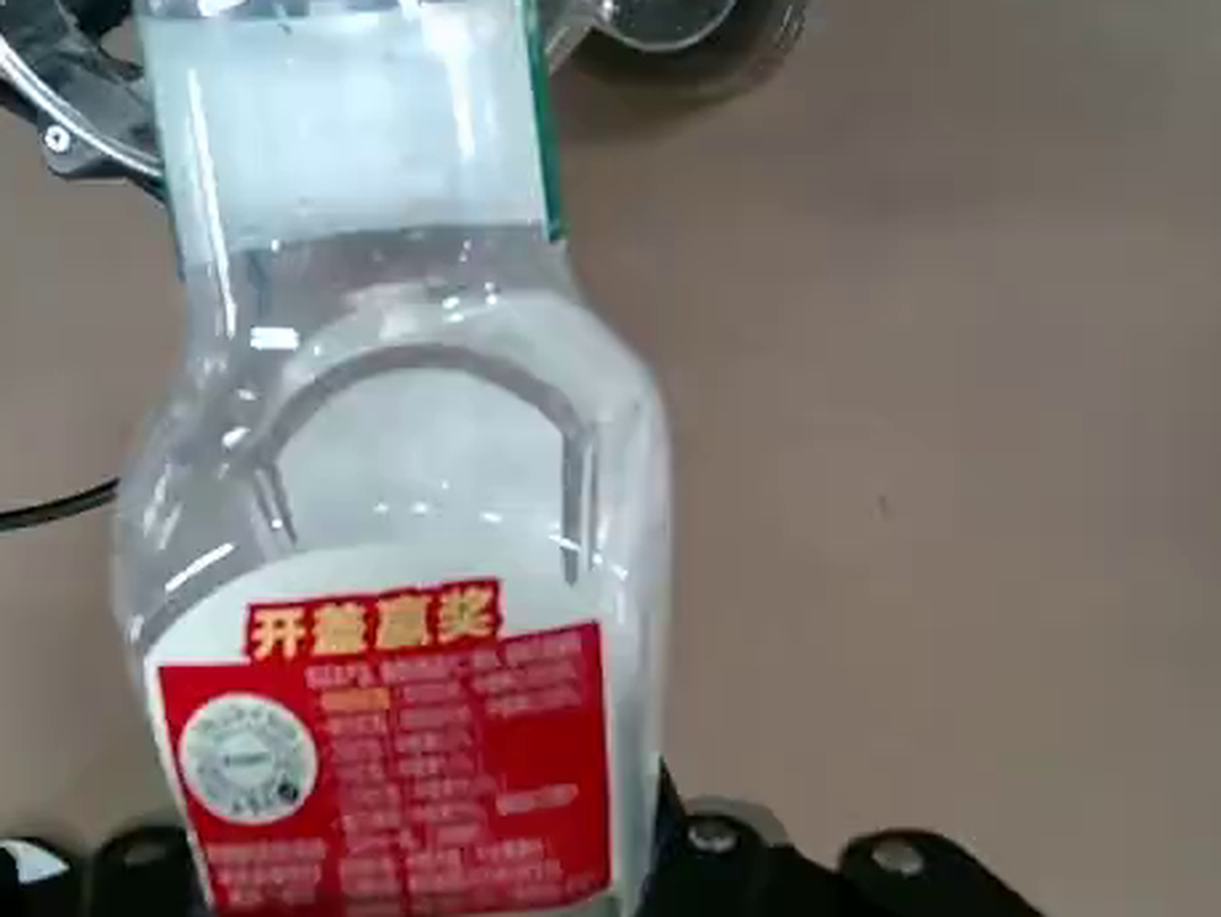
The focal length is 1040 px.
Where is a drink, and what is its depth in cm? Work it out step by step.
Pixel: (395, 369)
Opposite edges: (180, 369), (643, 364)
Apparent size = sqrt((643 - 180)**2 + (369 - 364)**2) = 463 px
True size ~ 4.6 cm
Distance from the camera = focal length * true size / apparent size = 1040 * 4.6 / 463 = 10.3 cm
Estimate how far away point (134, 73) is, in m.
0.171
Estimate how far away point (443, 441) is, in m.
0.094
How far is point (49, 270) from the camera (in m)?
0.629
